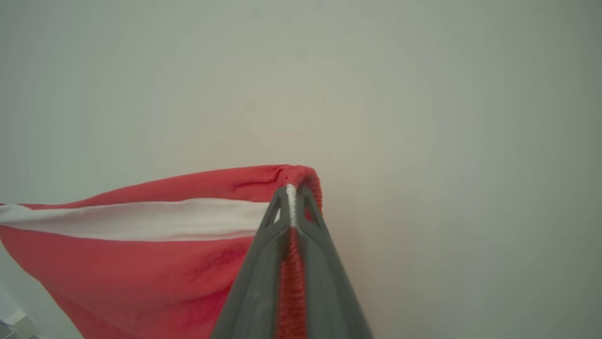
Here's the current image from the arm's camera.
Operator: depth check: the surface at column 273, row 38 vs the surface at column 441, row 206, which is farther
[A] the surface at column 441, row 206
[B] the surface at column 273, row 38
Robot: [B] the surface at column 273, row 38
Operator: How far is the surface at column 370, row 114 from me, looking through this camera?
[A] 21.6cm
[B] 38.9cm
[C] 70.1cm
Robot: [A] 21.6cm
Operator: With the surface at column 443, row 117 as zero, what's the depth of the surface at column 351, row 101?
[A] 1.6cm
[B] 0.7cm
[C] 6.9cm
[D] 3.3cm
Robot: [D] 3.3cm
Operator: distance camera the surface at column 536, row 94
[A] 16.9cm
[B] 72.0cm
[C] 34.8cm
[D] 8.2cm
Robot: [A] 16.9cm
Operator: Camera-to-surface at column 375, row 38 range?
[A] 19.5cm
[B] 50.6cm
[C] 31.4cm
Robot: [A] 19.5cm
